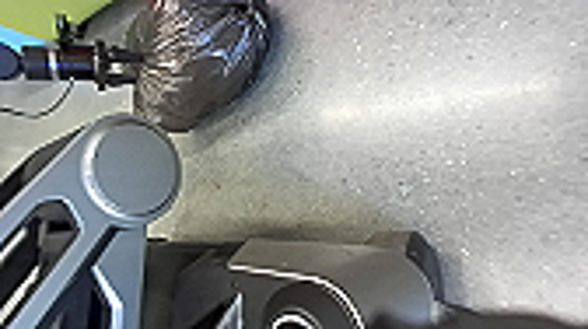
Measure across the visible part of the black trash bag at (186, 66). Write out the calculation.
True size ≈ 21.2 cm
Edge pixels: (145, 66), (260, 66)
Apparent size = 260 − 145 = 115 px
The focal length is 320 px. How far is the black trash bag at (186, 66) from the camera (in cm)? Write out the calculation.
Distance from the camera = focal length × true size / apparent size = 320 × 21.2 / 115 = 59.0 cm
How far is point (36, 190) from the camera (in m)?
0.269
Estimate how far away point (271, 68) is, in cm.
66.7
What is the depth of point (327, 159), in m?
0.569
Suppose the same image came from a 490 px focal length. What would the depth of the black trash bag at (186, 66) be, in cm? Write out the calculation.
Distance from the camera = focal length × true size / apparent size = 490 × 21.2 / 115 = 90.3 cm
